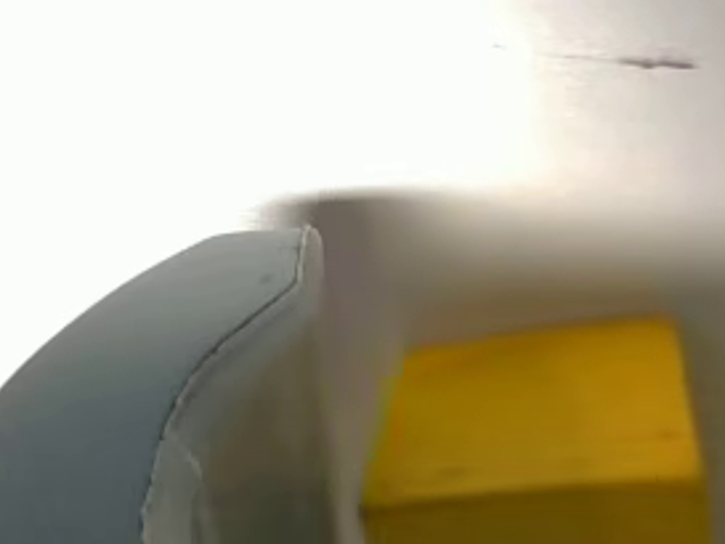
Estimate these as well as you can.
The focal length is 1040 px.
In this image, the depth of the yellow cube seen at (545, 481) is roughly 11.7 centimetres.
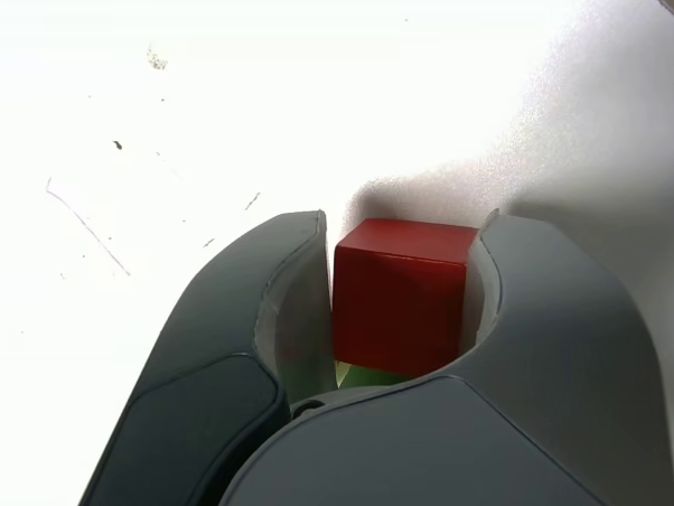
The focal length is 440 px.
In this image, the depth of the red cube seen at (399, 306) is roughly 12.4 centimetres.
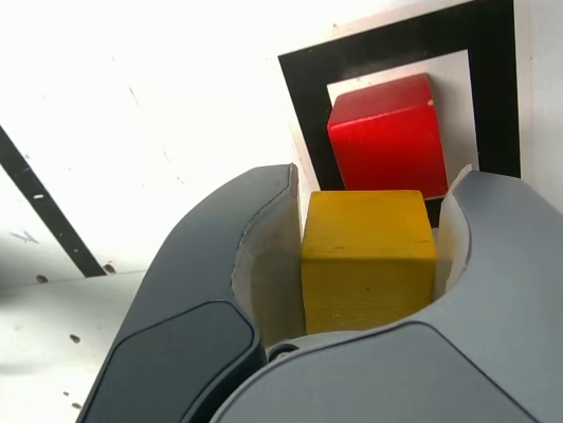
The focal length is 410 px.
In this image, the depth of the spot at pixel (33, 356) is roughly 38.6 centimetres.
